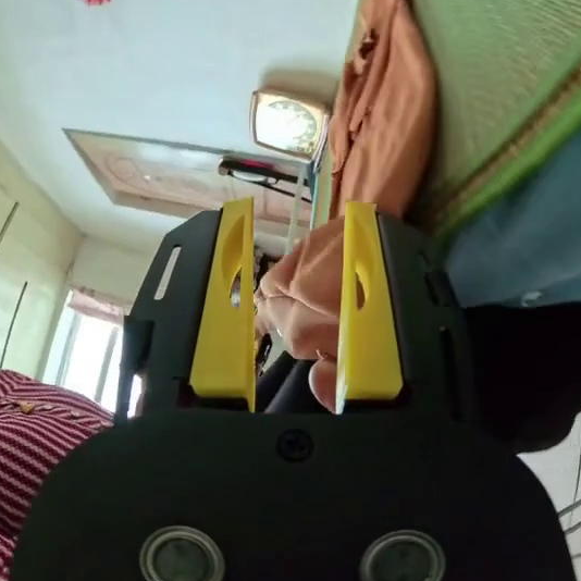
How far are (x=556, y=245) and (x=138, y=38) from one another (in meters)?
1.573

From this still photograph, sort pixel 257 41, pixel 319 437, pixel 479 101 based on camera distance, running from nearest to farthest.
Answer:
pixel 319 437 < pixel 479 101 < pixel 257 41

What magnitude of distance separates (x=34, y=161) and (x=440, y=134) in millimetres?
3316

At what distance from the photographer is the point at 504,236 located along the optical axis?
0.149m

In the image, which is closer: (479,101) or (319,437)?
(319,437)

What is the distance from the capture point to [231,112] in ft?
4.434

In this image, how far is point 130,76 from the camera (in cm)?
116.0

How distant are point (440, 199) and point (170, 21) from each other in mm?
1347

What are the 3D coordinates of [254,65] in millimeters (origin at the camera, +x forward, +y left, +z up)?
(1054, 167, 944)

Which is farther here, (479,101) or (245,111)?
(245,111)

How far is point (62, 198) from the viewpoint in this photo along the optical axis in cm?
274.8

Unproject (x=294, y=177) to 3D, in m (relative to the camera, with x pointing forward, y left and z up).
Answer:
(1.706, -0.021, 0.658)

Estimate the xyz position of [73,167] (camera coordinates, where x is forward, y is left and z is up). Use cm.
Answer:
(210.2, 191.1, 94.6)

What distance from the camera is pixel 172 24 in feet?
2.848

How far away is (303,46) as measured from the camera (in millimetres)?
930

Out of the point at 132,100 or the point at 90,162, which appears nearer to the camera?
the point at 132,100

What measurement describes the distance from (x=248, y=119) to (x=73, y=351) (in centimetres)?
403.9

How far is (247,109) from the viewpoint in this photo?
131.7 centimetres

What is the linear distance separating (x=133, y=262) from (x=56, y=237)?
40.95 inches

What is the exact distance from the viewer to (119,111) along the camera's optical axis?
1.414m

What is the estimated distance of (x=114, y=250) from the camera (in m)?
3.569

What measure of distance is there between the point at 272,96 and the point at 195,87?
41.7 centimetres

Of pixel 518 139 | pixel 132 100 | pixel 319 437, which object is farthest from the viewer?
pixel 132 100
